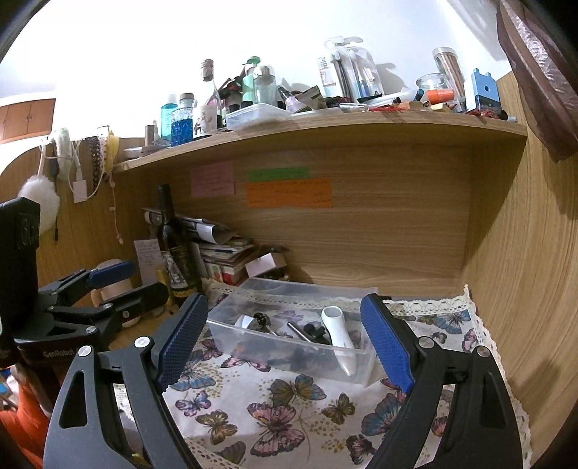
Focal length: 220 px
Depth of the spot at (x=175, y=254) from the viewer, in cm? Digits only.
42.0
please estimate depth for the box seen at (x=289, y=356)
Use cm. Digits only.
28.0
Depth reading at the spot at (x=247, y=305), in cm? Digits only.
47.0
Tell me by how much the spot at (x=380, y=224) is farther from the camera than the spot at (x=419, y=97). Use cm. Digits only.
25.8
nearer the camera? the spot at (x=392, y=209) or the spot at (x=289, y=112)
spot at (x=289, y=112)
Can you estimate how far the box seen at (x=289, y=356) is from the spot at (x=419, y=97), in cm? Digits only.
37.4
